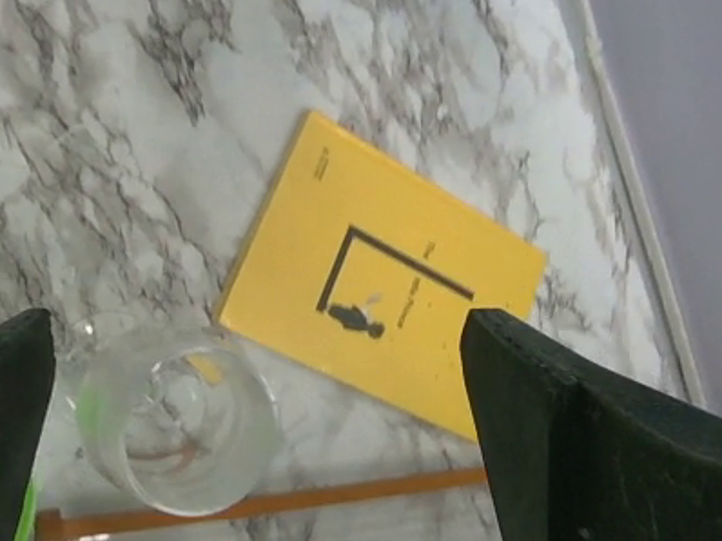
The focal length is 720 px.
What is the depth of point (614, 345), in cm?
57.3
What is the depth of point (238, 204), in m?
0.447
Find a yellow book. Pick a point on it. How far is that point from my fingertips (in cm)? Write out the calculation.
Where the fingertips would meet: pixel (259, 320), depth ≈ 14.9 cm
Yellow book: pixel (363, 269), depth ≈ 46.4 cm
Forward = object depth − fingertip depth = 46.4 − 14.9 = 31.5 cm
Right of the fingertips ≈ 5.3 cm
Down from the fingertips ≈ 0.6 cm
Straight-line distance = √(forward² + right² + down²) = √(31.5² + 5.3² + 0.6²) = 31.9 cm
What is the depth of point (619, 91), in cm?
59.6
